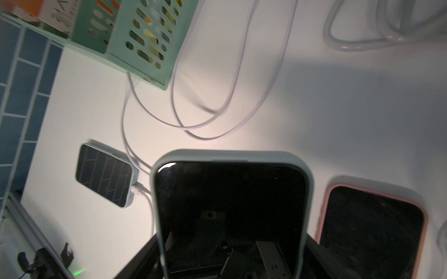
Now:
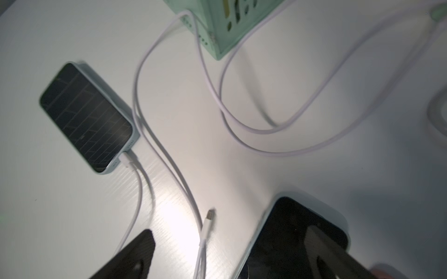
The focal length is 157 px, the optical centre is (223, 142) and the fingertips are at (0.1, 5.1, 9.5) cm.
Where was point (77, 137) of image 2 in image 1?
[103, 189]
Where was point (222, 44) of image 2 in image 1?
[160, 79]
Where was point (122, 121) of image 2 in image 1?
[124, 165]
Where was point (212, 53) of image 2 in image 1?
[158, 87]
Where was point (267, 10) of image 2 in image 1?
[181, 36]
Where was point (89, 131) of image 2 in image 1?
[107, 182]
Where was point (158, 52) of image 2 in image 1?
[129, 106]
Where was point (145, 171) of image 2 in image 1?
[149, 191]
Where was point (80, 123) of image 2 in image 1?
[100, 179]
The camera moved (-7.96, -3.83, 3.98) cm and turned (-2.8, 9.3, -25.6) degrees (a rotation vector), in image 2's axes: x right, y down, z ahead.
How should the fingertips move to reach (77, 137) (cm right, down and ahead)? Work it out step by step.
In image 1: (103, 189)
Lens distortion: small
Without the rotation = (103, 189) rotated by (2.8, -9.3, 25.6) degrees = (49, 117)
Disparity in x = 49 - 77 = -28 px
Pixels from centre = 49 - 223 = -174 px
Depth = (focal length * move right - pixels from centre * move ahead) / disparity = (157 * (-7.96) - (-174) * 3.98) / (-28) = (-1249.72 - (-692.52)) / (-28) = -557.2 / (-28) = 19.9 cm
Right of the camera = (x - centre x) * depth / focal length = (77 - 223) * 19.9 / 157 = -18.5 cm
Down from the camera = (y - centre y) * depth / focal length = (137 - 142) * 19.9 / 157 = -0.6 cm
Offset = (right, down, depth) - fingertips = (-18.5, -0.6, 19.9) - (0.1, 5.1, 9.5) = (-18.6, -5.7, 10.4) cm
If I closed now, would that point be between the fingertips? no
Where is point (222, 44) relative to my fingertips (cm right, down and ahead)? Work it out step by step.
In image 1: (160, 79)
Lens distortion: small
Without the rotation = (160, 79) rotated by (2.8, -9.3, 25.6) degrees = (167, 36)
Disparity in x = 167 - 222 = -55 px
Pixels from centre = 167 - 223 = -56 px
Depth = (focal length * move right - pixels from centre * move ahead) / disparity = (157 * (-7.96) - (-56) * 3.98) / (-55) = (-1249.72 - (-222.88)) / (-55) = -1026.84 / (-55) = 18.7 cm
Right of the camera ~ -0.2 cm
Down from the camera ~ -10.9 cm
Offset = (right, down, depth) - fingertips = (-0.2, -10.9, 18.7) - (0.1, 5.1, 9.5) = (-0.3, -16.0, 9.2) cm
If I closed now, would that point be between the fingertips? no
